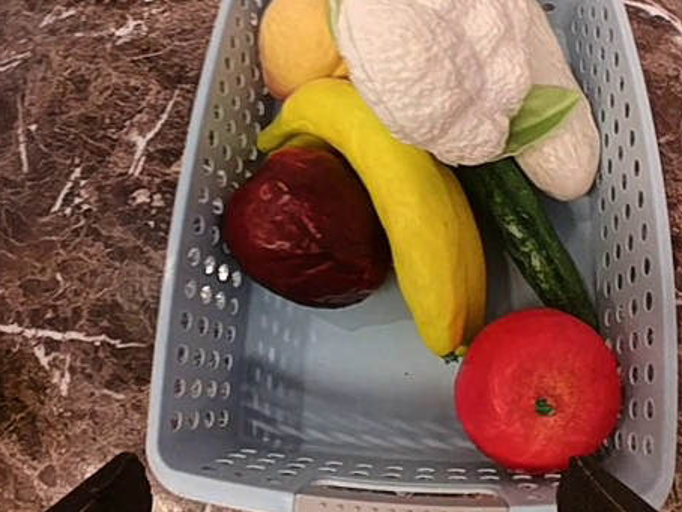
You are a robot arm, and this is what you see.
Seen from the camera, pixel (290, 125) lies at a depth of 26.0cm.
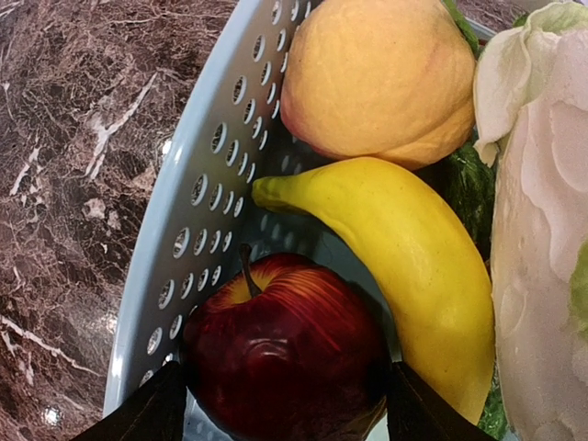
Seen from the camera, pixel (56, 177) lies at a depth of 15.4cm.
